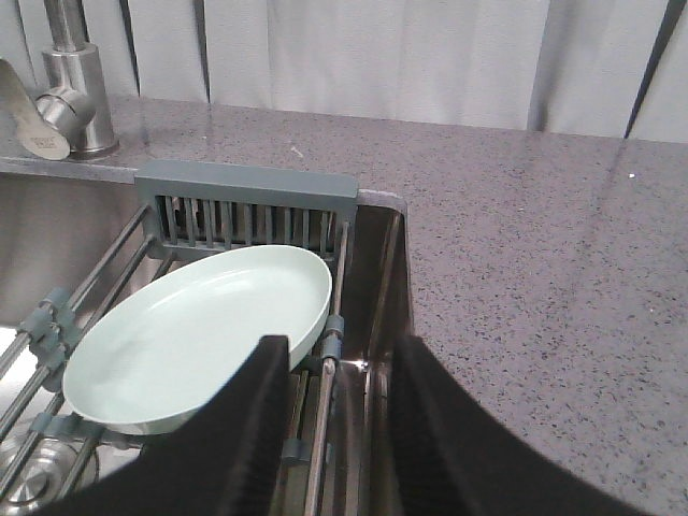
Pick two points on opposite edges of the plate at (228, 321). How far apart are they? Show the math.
Physical size ≈ 18.0 cm
Endpoints: (69, 404), (329, 270)
Size in the image = √((329 - 69)² + (404 - 270)²) = 292 px
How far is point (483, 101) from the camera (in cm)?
61.4
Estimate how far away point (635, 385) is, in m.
0.289
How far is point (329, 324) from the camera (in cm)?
33.4
